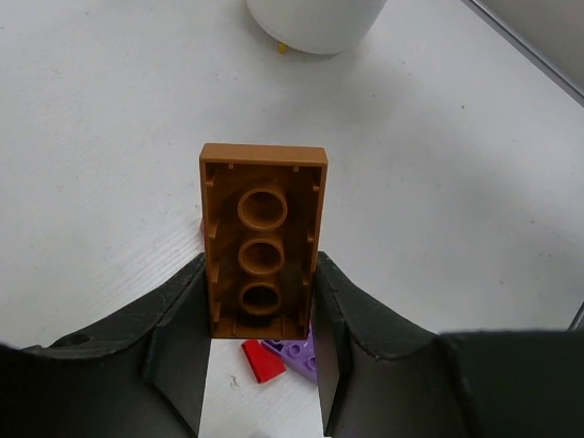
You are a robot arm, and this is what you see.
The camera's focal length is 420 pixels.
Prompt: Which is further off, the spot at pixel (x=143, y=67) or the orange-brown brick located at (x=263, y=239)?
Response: the spot at pixel (x=143, y=67)

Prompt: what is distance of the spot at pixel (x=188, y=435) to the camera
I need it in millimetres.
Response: roughly 101 millimetres

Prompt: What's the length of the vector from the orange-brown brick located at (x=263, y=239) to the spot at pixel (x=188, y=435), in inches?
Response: roughly 2.1 inches

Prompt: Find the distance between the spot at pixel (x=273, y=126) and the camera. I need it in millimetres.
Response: roughly 399 millimetres

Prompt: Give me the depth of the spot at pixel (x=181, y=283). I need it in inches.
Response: roughly 4.3 inches

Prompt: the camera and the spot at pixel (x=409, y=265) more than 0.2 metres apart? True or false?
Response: true

